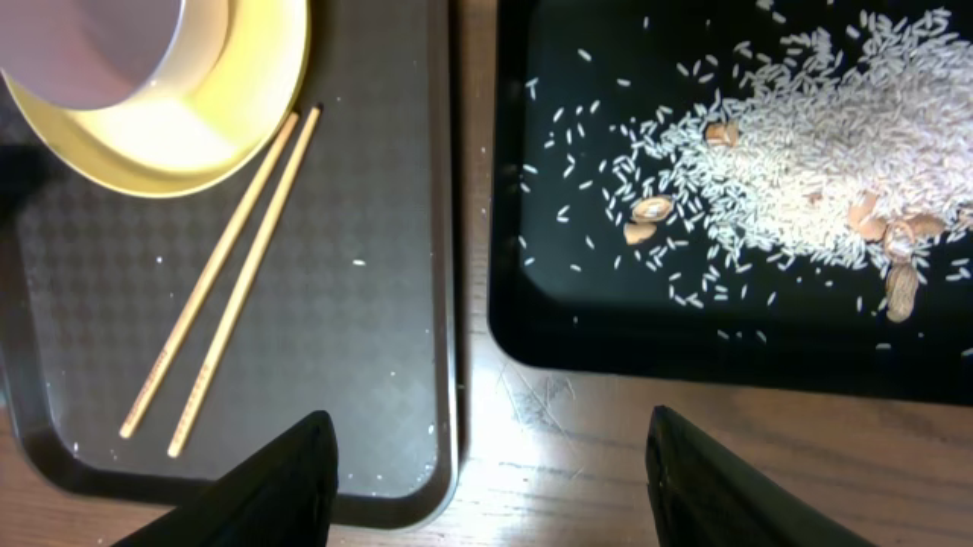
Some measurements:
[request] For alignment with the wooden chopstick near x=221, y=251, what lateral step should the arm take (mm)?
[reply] left: 154 millimeters
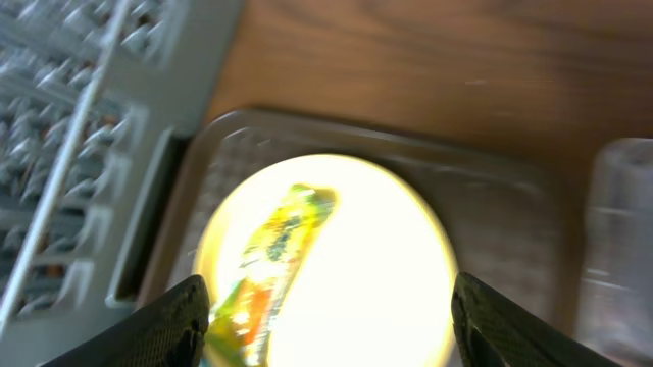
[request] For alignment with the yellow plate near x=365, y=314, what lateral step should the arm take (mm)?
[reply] right: 29 millimeters
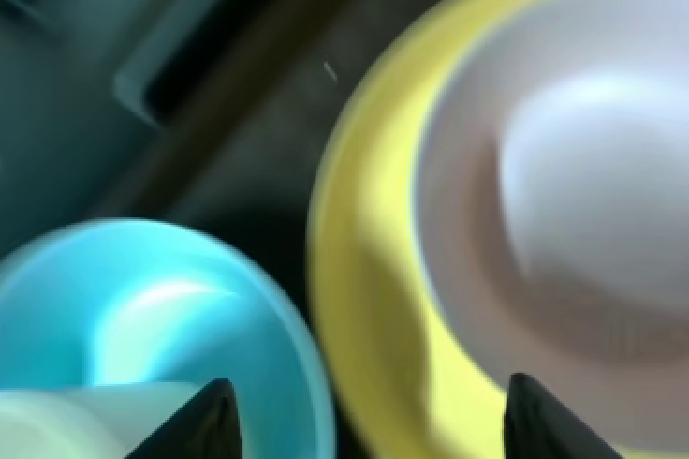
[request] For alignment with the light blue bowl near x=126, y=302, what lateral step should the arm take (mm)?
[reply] left: 81 millimeters
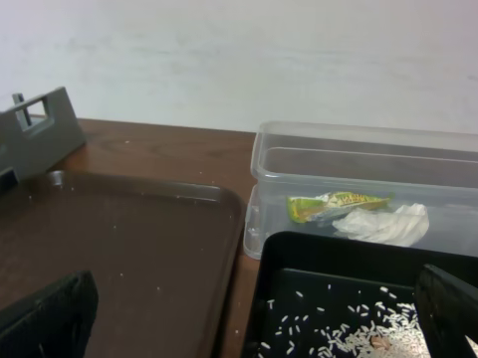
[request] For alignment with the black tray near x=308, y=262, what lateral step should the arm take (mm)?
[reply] right: 57 millimeters
